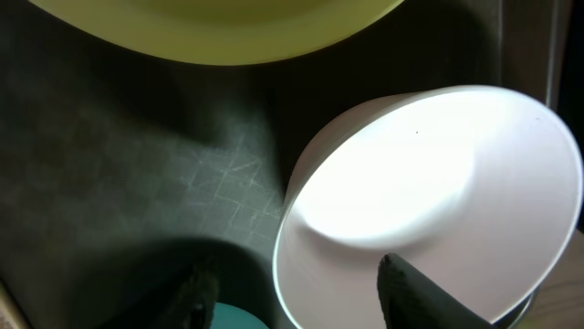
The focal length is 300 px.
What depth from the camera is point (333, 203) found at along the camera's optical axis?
0.15 meters

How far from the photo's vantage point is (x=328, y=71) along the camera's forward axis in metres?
0.12

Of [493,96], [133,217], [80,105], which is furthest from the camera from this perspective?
[133,217]

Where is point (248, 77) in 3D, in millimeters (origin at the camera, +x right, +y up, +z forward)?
(-18, 36, 120)

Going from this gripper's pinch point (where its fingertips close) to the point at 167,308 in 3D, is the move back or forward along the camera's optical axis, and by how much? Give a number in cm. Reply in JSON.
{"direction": "back", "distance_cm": 3.2}

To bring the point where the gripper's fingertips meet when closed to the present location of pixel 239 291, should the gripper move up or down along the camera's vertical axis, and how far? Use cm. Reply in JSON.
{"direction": "down", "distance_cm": 3.6}

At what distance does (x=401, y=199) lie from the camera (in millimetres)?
154

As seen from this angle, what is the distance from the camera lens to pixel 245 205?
14.3 cm

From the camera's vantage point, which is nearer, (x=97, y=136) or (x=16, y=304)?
(x=97, y=136)

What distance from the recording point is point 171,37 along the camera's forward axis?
0.326 ft

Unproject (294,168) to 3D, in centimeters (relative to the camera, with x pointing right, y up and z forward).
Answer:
(0.0, -0.2, 13.9)

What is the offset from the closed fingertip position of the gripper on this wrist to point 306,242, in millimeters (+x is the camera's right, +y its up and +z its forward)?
(7, -5, 52)

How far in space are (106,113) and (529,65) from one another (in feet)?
0.61

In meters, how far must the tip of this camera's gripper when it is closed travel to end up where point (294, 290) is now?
0.03

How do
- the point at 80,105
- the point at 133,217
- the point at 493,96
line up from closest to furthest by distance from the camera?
the point at 493,96, the point at 80,105, the point at 133,217

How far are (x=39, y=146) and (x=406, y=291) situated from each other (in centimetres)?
14.3

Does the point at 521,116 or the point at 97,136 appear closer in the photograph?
the point at 521,116

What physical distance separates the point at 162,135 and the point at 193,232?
5.0 cm

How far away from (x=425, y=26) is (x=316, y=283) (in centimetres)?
12.3

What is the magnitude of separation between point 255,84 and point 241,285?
108mm

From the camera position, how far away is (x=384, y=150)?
0.14 m

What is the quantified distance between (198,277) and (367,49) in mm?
106

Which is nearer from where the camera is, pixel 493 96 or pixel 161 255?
pixel 493 96

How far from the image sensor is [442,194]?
155mm

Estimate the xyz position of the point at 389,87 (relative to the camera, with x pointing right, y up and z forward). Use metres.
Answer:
(0.042, 0.034, 0.131)

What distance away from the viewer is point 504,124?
108 millimetres

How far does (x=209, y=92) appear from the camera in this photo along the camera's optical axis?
0.394 ft
